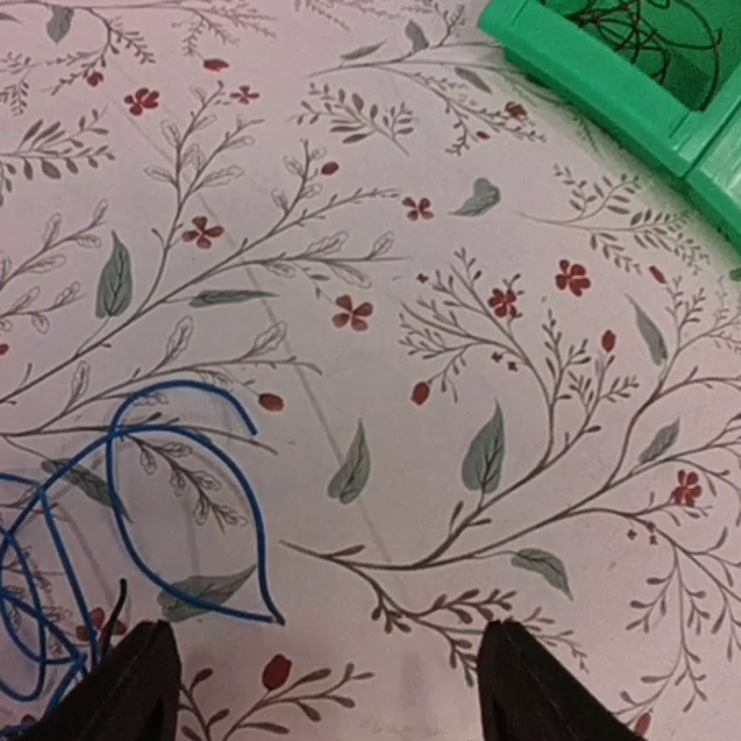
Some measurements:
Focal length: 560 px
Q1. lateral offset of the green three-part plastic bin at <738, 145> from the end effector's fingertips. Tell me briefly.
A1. Maybe 0.178 meters to the right.

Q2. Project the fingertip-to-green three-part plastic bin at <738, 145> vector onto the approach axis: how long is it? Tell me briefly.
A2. About 0.147 meters.

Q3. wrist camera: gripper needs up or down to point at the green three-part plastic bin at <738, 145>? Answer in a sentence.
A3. Camera frame says up.

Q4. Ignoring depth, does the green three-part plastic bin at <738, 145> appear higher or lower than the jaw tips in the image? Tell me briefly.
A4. In the image, the green three-part plastic bin at <738, 145> appears higher than the jaw tips.

